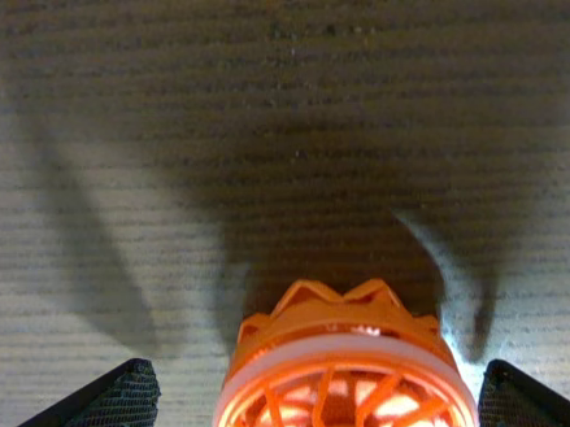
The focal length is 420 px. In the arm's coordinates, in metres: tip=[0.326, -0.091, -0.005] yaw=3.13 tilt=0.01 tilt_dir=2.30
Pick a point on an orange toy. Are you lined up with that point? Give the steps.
Orange toy: pixel (347, 395)
Going straight down, the gripper lands at: (306, 383)
Gap right in the image ~ 0.007 m
Gap up in the image ~ 0.015 m, after correcting for the viewing angle (in raw pixels, the point is below the landing spot)
Image right, in the arm's axes = (cos(yaw), sin(yaw)) = (cos(3.13), sin(3.13)) = (-1.000, 0.012)
Image up, in the arm's axes = (-sin(yaw), cos(yaw)) = (-0.012, -1.000)
Move = gap right * image right + gap up * image up = 0.007 * (-1.000, 0.012) + 0.015 * (-0.012, -1.000) = (-0.007, -0.015) m
Target = tip + move = (0.326, -0.091) + (-0.007, -0.015) = (0.319, -0.106) m
Distance to move = sqrt((-0.007)**2 + (-0.015)**2) = 0.017 m
Lined up (within 0.02 m)? 0.017 < 0.02, so yes
